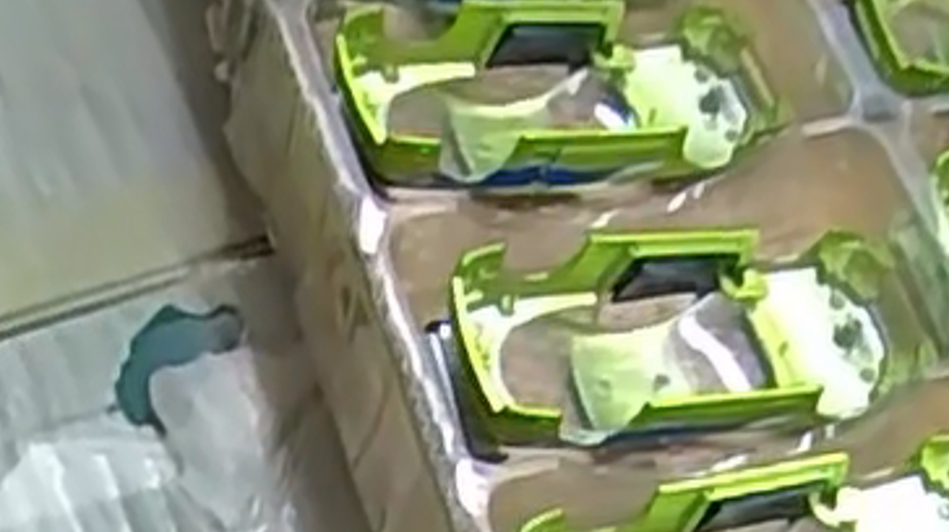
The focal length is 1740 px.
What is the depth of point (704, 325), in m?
0.450
